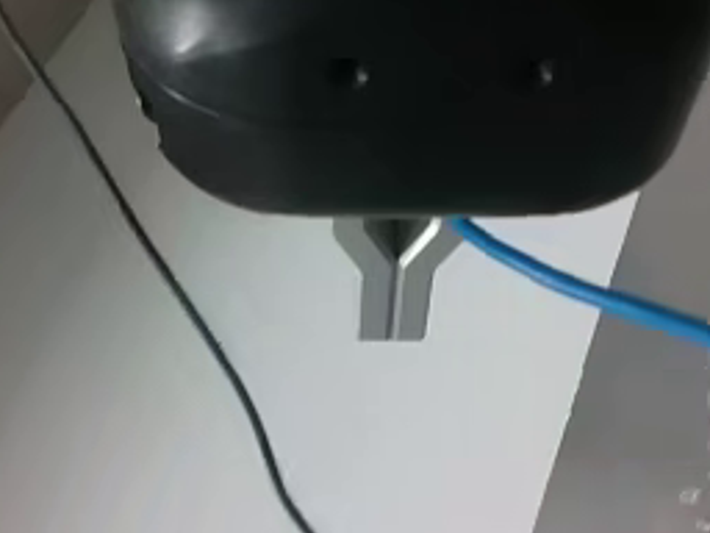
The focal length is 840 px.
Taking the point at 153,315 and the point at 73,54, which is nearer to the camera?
the point at 153,315

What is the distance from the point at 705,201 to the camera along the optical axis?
0.374 meters

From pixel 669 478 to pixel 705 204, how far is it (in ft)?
0.423

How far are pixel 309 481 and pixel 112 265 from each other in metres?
0.847

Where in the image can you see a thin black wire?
[189,312]

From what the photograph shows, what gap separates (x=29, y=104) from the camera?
8.226 ft

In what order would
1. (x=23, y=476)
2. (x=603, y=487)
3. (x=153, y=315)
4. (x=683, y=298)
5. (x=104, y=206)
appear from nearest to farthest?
(x=603, y=487) < (x=683, y=298) < (x=23, y=476) < (x=153, y=315) < (x=104, y=206)

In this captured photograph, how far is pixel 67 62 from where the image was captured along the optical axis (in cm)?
251.0

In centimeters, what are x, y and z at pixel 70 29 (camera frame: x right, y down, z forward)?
(-89.5, -74.6, 265.1)

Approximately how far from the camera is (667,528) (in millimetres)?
297

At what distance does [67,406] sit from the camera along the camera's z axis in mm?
1625

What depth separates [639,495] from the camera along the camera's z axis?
1.011ft

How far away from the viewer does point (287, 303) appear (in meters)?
1.485

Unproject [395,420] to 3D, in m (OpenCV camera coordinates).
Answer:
(0.057, 0.220, 1.199)

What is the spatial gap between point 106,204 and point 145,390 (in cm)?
62.1

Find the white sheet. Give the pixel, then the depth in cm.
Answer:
(76, 453), 153.4 cm

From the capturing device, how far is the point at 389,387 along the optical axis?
1.243 meters

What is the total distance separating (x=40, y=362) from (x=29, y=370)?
2.9 centimetres
